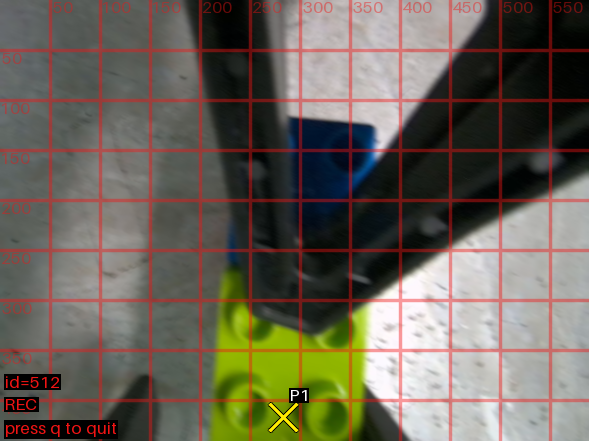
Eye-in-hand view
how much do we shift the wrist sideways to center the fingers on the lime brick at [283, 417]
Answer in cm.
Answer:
Right by 0.7 cm
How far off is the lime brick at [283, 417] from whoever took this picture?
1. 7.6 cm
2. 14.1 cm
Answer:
1. 7.6 cm
